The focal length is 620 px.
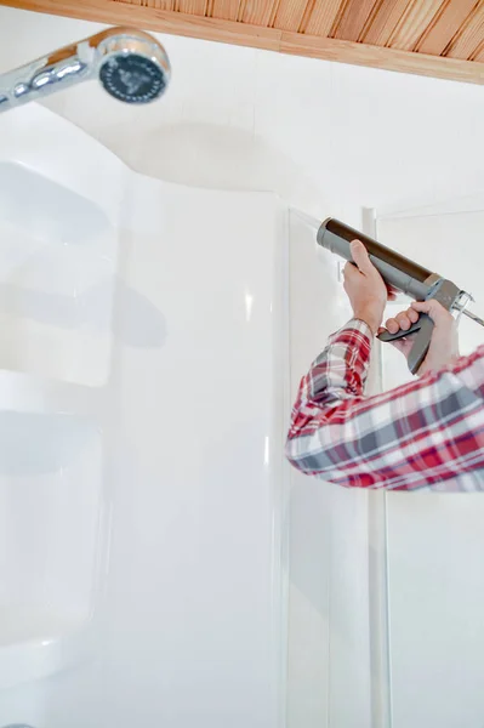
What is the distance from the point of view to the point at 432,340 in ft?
2.50

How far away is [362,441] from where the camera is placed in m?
0.58

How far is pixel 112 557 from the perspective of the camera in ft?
2.78

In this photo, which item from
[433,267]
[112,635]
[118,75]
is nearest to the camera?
[118,75]

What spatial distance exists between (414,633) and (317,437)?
473 millimetres

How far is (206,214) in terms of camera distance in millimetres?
978

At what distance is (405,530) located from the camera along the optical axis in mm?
948

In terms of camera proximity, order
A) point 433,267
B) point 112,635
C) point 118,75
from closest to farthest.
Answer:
1. point 118,75
2. point 112,635
3. point 433,267

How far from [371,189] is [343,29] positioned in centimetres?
30

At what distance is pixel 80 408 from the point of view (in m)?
0.84

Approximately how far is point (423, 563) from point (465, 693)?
182 millimetres

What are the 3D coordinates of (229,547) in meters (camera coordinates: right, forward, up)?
(-0.02, 0.85, -0.25)

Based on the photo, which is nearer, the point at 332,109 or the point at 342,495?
the point at 342,495

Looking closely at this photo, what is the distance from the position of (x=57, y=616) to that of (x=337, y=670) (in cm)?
40

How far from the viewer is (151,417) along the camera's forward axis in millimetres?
895

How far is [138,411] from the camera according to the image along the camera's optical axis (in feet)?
2.94

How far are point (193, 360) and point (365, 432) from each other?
40 cm

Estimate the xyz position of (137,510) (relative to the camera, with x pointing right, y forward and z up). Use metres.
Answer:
(-0.14, 0.86, -0.20)

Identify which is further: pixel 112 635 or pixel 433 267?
pixel 433 267

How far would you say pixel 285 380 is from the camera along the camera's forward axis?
937 millimetres

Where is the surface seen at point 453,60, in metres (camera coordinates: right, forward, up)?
(0.40, 1.19, 0.58)

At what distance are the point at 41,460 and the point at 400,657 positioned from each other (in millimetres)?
595

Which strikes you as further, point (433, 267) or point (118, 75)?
point (433, 267)
